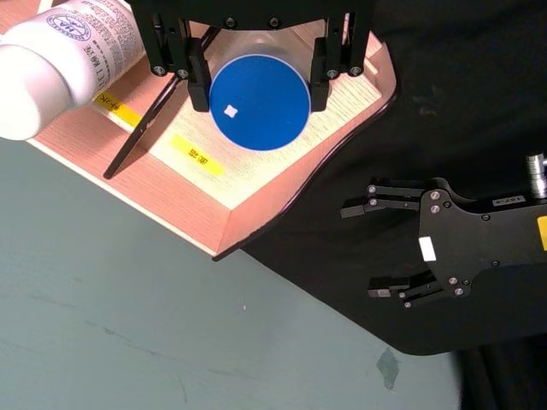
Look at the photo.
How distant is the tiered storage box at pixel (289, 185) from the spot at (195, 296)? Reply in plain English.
Somewhere around 24.6 cm.
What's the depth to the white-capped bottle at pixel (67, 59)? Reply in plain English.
It's 15.6 cm away.
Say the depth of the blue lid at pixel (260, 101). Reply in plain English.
Estimated at 15.8 cm.
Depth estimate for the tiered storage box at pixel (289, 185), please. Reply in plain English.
About 25.4 cm.
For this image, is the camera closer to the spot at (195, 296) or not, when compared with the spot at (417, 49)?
no
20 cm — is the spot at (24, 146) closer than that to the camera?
no
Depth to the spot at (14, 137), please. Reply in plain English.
Around 15.1 cm.
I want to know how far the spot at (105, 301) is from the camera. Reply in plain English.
Looks like 35.6 cm.
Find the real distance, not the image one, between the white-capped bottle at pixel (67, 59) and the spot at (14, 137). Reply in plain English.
Approximately 4.4 cm.
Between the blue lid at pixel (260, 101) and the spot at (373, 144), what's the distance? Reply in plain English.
Around 21.6 cm, point to point.
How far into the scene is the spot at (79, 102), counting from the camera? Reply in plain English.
17.0 cm or so.
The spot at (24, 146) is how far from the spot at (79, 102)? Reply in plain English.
Around 28.1 cm.
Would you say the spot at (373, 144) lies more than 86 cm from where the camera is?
no
